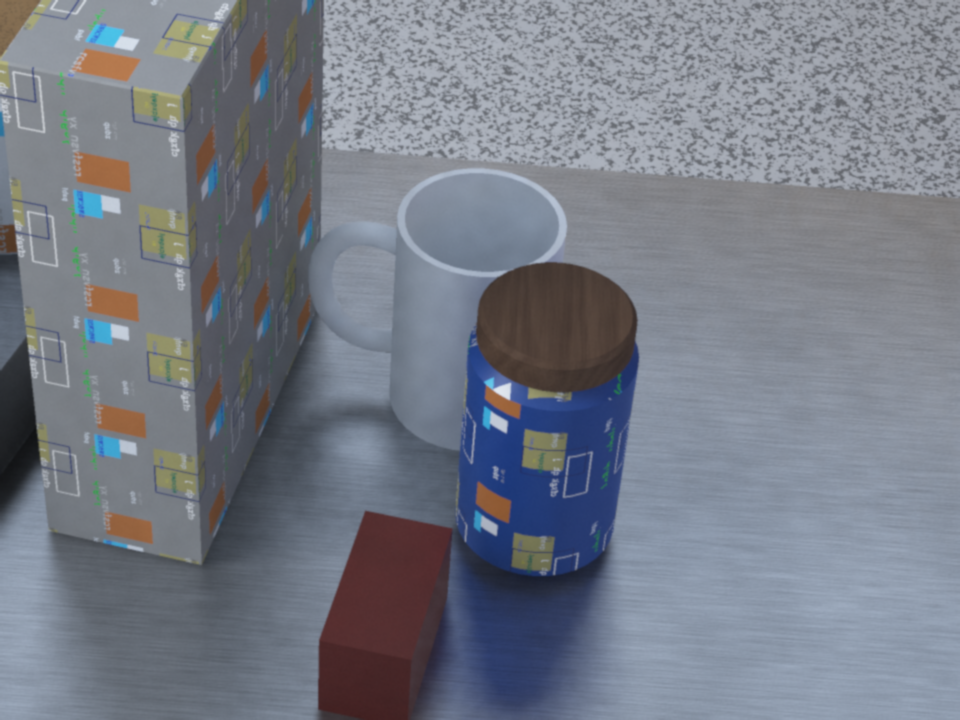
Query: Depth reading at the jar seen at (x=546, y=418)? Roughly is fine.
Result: about 79 cm
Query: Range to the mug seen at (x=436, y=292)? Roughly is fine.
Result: about 85 cm
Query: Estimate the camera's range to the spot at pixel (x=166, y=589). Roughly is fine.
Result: about 84 cm
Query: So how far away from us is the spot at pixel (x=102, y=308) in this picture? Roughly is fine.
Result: about 77 cm
